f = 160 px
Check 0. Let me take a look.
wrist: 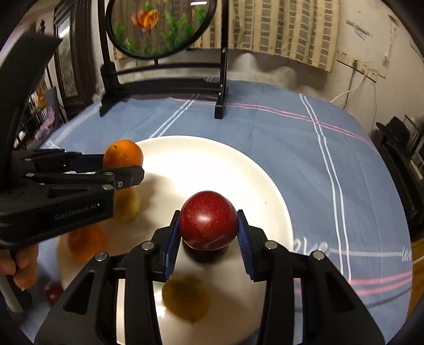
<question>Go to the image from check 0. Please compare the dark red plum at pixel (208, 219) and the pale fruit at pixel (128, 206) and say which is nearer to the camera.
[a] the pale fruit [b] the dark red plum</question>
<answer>b</answer>
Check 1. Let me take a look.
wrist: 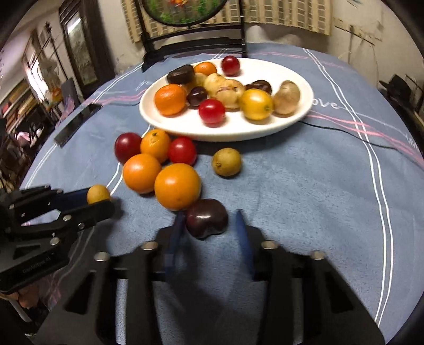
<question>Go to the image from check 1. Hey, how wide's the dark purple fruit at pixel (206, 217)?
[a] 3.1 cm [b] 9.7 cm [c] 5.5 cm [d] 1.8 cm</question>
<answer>a</answer>
